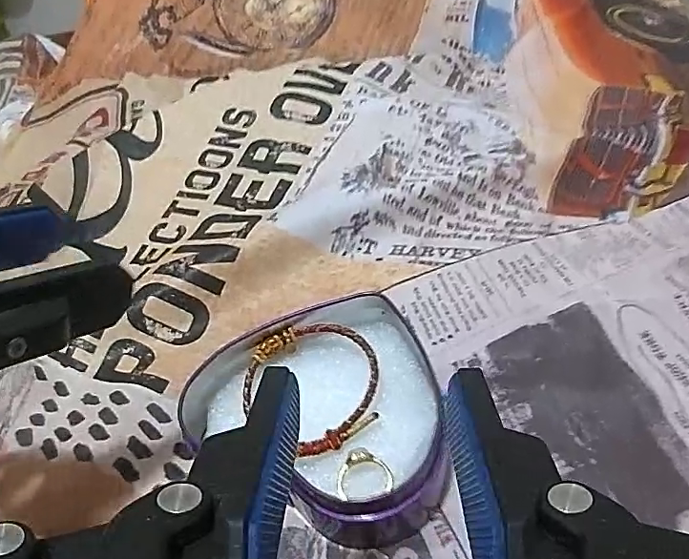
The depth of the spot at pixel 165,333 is 11.1 inches.
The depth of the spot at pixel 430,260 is 11.9 inches.
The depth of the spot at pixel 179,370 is 10.4 inches.
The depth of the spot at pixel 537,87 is 19.7 inches.
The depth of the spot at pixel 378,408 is 8.5 inches.
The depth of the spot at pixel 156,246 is 12.7 inches.
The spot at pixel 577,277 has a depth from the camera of 11.0 inches.
